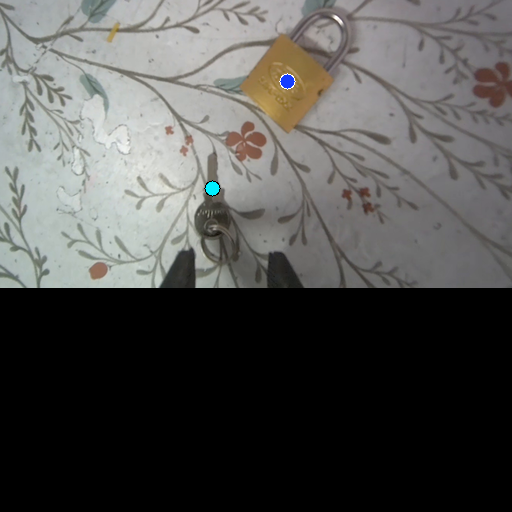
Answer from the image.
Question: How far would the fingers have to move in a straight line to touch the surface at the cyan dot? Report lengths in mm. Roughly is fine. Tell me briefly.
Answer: About 29 mm straight-line.

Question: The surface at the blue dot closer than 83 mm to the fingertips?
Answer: Yes

